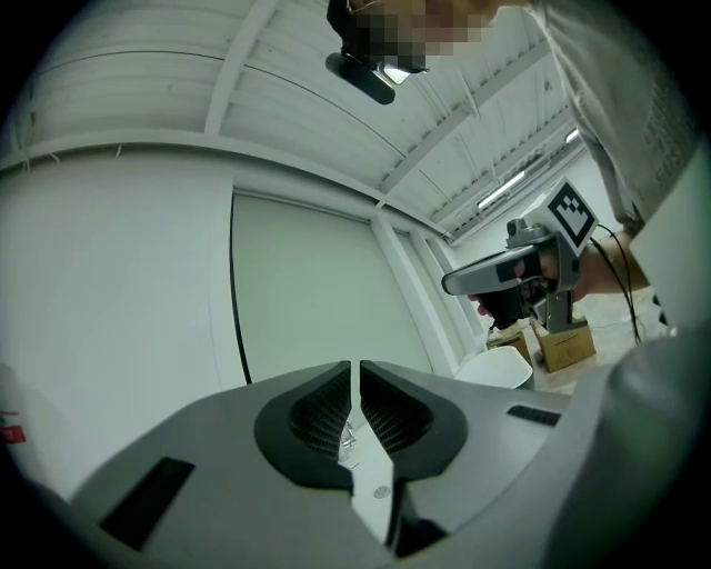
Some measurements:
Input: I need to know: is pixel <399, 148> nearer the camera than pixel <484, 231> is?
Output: Yes
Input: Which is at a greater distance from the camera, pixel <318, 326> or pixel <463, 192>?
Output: Pixel <463, 192>
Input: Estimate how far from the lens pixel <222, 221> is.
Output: 0.74 m
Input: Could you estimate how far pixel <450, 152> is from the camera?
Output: 1.87 m
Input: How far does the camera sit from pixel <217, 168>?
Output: 0.82 m
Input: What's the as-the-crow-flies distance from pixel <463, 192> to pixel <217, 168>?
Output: 3.81 m
